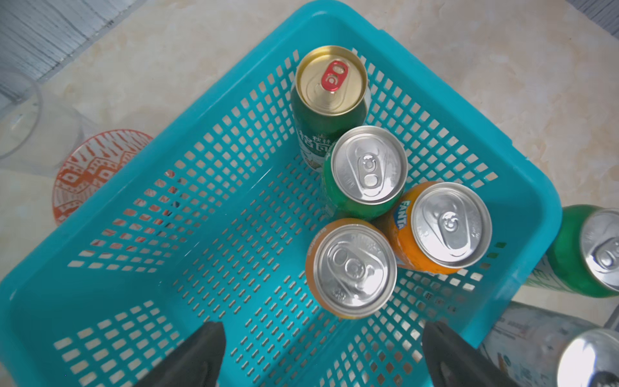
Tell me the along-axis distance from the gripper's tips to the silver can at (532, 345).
~0.012 m.
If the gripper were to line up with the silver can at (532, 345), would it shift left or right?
Right.
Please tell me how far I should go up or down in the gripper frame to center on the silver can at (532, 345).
Down: 0.034 m.
